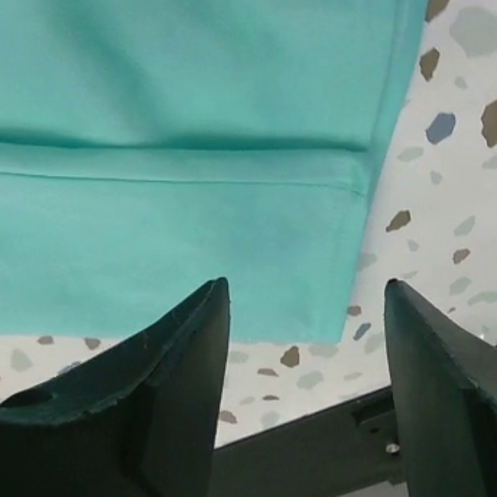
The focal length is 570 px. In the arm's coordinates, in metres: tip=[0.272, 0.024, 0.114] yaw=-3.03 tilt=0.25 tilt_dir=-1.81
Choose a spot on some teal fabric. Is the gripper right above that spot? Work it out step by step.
Teal fabric: at (120, 81)
Spot straight below the gripper: (284, 111)
Gap right in the picture ~ -0.064 m
Gap up in the picture ~ 0.016 m
Picture right, in the arm's axes = (cos(yaw), sin(yaw)) = (cos(-3.03), sin(-3.03)) = (-0.994, -0.111)
Picture up, in the arm's axes = (-sin(yaw), cos(yaw)) = (0.111, -0.994)
Move = gap right * picture right + gap up * picture up = -0.064 * (-0.994, -0.111) + 0.016 * (0.111, -0.994) = (0.065, -0.009) m
Target = tip + move = (0.272, 0.024) + (0.065, -0.009) = (0.337, 0.015) m
Distance to move = sqrt(0.065**2 + (-0.009)**2) = 0.066 m
Lined up (within 0.02 m)? 0.066 >= 0.02, so no
